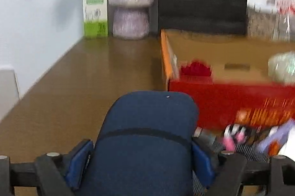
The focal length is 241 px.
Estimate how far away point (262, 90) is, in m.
0.241
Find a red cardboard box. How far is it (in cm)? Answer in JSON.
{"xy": [255, 100], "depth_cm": 24.8}
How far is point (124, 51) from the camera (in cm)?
58.4
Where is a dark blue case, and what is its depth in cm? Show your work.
Position in the image: (146, 141)
Edge pixels: (94, 148), (191, 155)
Span in pixels = √((191 − 94)² + (155 − 148)²) = 97 px
Physical span ≈ 5.4 cm
Depth = focal length × physical span / span in pixels = 241 × 5.4 / 97 = 13.4 cm
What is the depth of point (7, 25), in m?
0.817
